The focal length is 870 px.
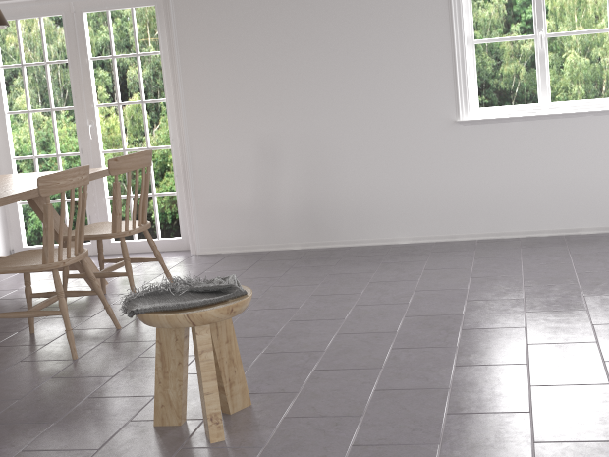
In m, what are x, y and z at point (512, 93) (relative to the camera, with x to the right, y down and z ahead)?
(1.49, -0.96, 6.10)

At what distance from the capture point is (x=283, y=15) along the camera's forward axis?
6166 millimetres

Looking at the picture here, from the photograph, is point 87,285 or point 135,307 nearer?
point 135,307

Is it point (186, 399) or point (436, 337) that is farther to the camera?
point (436, 337)

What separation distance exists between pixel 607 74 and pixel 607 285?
198 centimetres

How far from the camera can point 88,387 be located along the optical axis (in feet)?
12.8

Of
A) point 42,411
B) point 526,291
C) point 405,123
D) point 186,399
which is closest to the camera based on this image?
point 186,399

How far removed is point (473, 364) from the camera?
3638 millimetres

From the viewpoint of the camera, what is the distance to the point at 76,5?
672 centimetres

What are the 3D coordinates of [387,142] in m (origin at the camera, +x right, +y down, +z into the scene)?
(0.59, -0.61, 6.17)

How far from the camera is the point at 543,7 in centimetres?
592

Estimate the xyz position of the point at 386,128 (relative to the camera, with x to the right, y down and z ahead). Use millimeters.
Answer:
(583, -713, 6150)

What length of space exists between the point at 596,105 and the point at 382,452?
3.88 meters

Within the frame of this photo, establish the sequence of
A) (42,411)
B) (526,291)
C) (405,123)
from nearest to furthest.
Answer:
(42,411) < (526,291) < (405,123)

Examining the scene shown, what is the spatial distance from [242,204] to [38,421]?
3134 millimetres

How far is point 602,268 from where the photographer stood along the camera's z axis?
497cm

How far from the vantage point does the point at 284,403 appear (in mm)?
3449

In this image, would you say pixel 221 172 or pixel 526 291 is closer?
pixel 526 291

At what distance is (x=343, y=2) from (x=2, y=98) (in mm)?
2844

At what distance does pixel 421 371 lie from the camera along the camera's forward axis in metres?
3.63

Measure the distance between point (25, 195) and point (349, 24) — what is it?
2479 mm

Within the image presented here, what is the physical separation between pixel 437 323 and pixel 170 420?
58.3 inches

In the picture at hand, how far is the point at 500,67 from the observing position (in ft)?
20.0
